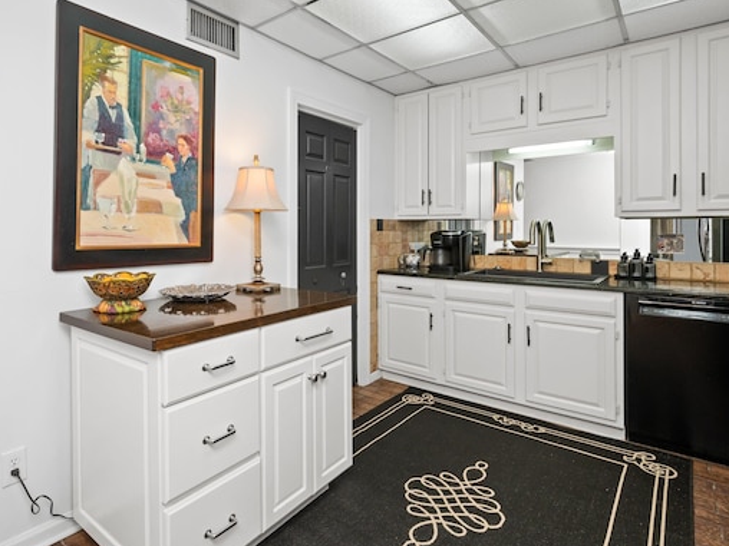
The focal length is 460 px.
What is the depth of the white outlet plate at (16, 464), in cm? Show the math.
Endpoints: (13, 448), (15, 484)
Real size ≈ 13.5 cm
Size in pixels = sqrt((15 - 13)^2 + (484 - 448)^2) = 36 px
Distance from the camera = focal length * real size / size in pixels = 460 * 13.5 / 36 = 172.5 cm
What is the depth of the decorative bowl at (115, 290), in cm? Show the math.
Endpoints: (85, 281), (154, 275)
Real size ≈ 26.9 cm
Size in pixels = sqrt((154 - 85)^2 + (281 - 275)^2) = 69 px
Distance from the camera = focal length * real size / size in pixels = 460 * 26.9 / 69 = 179.3 cm
